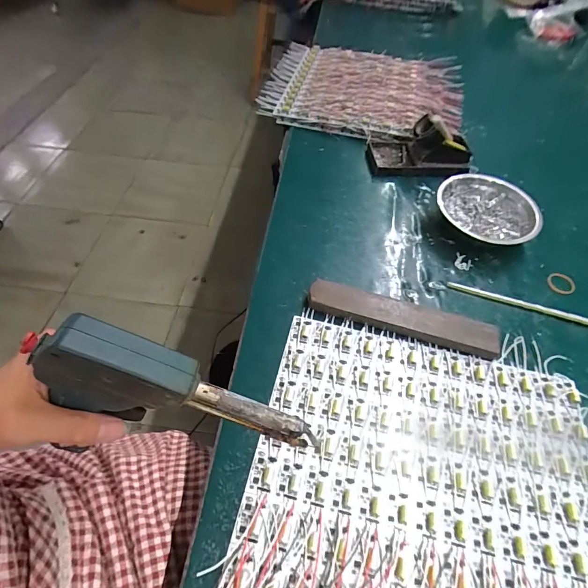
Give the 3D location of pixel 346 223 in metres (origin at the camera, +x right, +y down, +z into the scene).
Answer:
(0.070, -0.094, 0.473)

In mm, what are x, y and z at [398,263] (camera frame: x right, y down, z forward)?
(128, -37, 434)

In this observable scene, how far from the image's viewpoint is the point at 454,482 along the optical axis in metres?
0.298

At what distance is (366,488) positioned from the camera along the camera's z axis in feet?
0.964

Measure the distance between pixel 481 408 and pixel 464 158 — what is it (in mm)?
381

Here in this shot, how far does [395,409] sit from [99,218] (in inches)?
65.17

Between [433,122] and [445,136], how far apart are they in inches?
1.45

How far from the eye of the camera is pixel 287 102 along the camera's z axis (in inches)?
25.37

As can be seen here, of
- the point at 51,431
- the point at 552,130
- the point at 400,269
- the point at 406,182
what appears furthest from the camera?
the point at 552,130

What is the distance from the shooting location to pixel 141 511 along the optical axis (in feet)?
1.104

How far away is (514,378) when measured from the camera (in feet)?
1.163

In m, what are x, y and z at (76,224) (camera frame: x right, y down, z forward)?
(-0.971, -0.310, 1.576)

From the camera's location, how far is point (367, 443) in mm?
315

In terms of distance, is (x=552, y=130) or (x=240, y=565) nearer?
(x=240, y=565)

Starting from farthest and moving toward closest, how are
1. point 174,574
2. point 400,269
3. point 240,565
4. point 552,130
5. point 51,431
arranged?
point 552,130 → point 400,269 → point 174,574 → point 240,565 → point 51,431

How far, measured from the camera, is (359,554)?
0.876 ft

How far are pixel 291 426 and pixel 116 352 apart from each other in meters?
0.123

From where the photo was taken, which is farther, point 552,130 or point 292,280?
point 552,130

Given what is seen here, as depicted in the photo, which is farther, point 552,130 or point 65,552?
point 552,130

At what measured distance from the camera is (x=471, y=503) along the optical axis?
291mm

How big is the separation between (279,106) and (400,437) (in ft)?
1.974

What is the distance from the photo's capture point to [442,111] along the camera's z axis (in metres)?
0.604

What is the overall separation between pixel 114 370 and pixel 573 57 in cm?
126.0
